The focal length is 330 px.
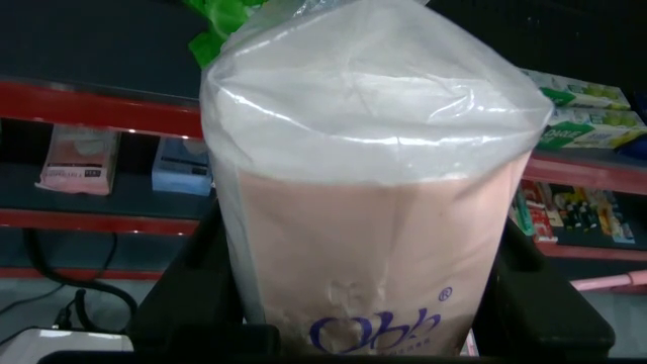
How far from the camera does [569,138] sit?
45.8 centimetres

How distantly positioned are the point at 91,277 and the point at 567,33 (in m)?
1.304

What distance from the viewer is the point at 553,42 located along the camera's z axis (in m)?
0.581

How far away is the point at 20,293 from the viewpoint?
95.3cm

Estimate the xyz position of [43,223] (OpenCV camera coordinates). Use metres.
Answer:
(-0.553, 0.082, 0.658)

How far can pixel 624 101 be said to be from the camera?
507 millimetres

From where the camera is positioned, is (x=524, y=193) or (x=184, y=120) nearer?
(x=184, y=120)

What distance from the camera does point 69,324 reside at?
93.1 cm

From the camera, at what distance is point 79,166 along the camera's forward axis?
665 millimetres

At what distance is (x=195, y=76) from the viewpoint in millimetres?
366

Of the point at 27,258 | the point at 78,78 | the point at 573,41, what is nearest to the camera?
the point at 78,78

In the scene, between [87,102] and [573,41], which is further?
[573,41]

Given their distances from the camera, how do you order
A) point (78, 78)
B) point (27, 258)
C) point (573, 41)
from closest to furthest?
point (78, 78) → point (573, 41) → point (27, 258)

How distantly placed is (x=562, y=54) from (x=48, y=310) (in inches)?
55.43

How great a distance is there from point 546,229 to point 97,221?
1.113 meters

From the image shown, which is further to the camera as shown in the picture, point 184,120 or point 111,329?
point 111,329

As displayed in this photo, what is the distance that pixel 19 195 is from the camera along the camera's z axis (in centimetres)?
64.4

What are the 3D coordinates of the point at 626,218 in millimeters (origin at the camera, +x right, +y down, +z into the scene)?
(925, 110, 1001)

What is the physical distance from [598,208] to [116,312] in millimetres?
1486

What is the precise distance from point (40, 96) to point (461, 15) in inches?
23.00

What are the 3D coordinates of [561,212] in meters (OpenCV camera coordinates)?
(0.697, 0.087, 0.957)

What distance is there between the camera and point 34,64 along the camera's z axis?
0.324 metres

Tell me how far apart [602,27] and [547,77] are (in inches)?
12.14
